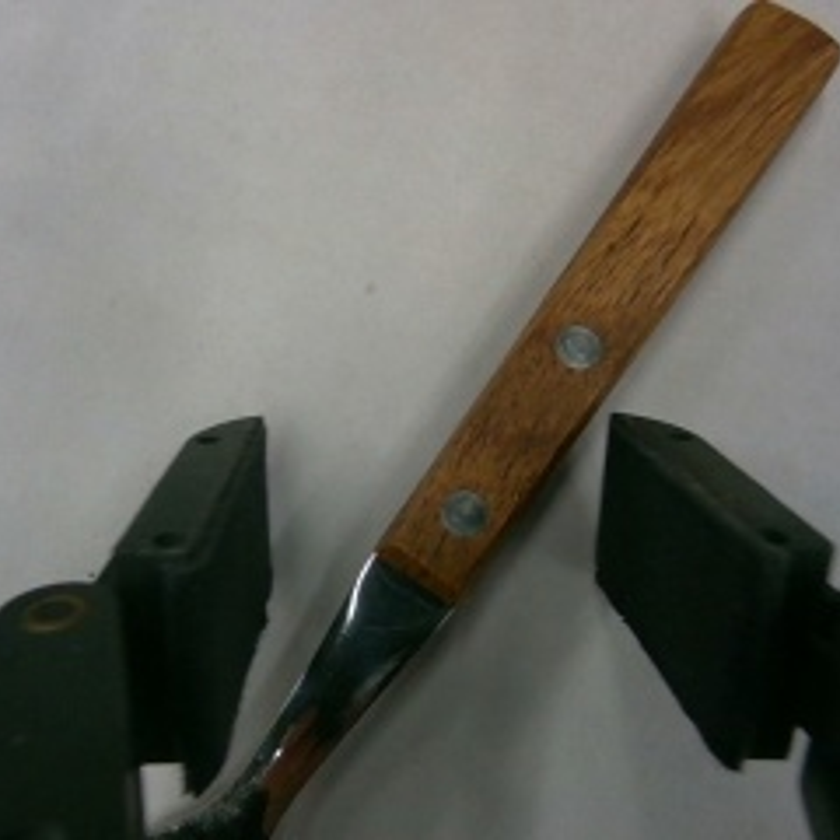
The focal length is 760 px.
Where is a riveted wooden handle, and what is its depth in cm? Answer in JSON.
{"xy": [771, 61], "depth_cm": 10.7}
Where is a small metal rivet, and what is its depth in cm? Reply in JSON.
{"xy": [582, 348], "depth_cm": 10.1}
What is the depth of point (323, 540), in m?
0.109
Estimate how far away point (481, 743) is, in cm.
10.5
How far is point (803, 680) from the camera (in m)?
0.068
